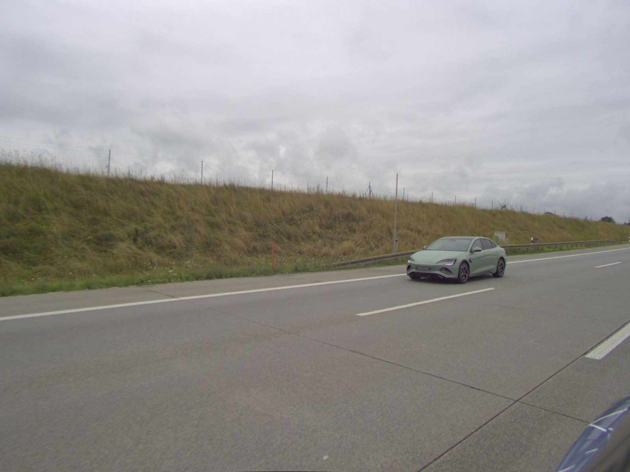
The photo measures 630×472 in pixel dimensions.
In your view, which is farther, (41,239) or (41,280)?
(41,239)

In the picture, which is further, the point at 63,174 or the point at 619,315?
the point at 63,174

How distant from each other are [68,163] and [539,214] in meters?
61.6

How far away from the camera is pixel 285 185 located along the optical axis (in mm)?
25983

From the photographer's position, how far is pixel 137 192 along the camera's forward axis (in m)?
18.5

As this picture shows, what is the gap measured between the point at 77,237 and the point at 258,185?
12.1 meters

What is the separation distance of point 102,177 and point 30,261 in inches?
241

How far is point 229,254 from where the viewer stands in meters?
17.5

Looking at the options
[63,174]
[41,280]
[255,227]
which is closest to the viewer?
[41,280]

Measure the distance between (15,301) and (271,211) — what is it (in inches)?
601

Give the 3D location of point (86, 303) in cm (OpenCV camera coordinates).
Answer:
(-488, 139, 805)

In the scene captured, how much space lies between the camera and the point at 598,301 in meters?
9.35

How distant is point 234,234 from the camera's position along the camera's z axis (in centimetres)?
1935

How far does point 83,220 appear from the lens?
50.8 feet

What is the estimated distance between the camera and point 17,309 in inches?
288

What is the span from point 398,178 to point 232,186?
10.5 m

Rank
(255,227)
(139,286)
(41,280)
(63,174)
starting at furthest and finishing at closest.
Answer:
1. (255,227)
2. (63,174)
3. (41,280)
4. (139,286)

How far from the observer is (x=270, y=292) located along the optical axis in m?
10.00

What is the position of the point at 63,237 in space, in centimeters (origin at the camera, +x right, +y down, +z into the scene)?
(-938, 7, 1395)

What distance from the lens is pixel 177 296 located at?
9.11 metres

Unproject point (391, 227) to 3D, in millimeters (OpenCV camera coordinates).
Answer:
(5568, -594, 29231)

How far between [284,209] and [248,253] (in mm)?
5678

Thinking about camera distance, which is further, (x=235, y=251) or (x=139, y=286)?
(x=235, y=251)
